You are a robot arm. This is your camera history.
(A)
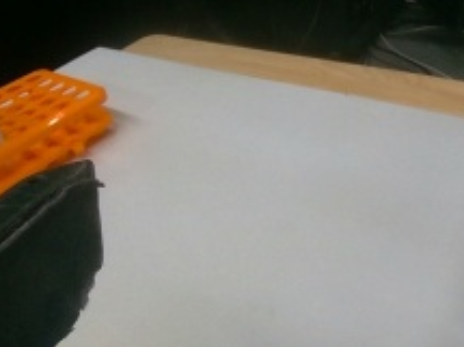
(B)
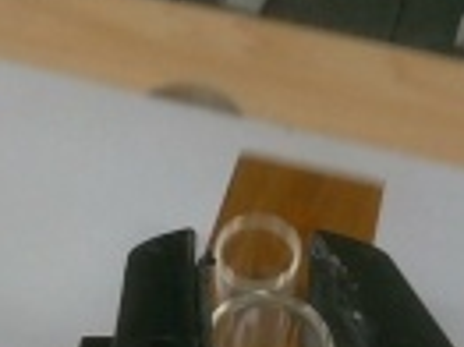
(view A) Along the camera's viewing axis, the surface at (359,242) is 31.3 cm out.
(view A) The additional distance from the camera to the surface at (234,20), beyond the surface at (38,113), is 121.7 cm.
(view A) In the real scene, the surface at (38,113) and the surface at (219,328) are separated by 27.8 cm, point to point.
